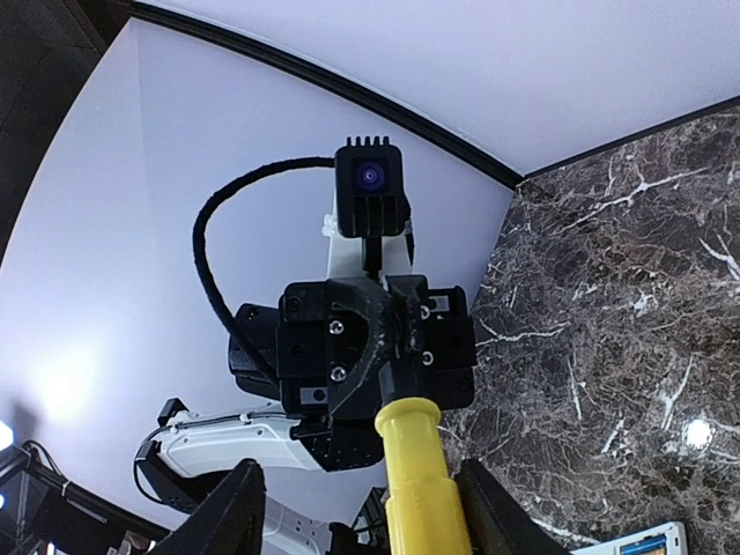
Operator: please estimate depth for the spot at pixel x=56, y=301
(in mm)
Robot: 634
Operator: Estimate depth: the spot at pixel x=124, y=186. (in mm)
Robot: 666
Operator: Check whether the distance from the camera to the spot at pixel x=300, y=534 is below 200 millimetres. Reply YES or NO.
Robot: NO
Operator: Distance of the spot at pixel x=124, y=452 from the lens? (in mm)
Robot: 658
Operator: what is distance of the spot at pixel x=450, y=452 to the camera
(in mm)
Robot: 578
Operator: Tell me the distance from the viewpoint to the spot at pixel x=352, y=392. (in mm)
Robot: 151
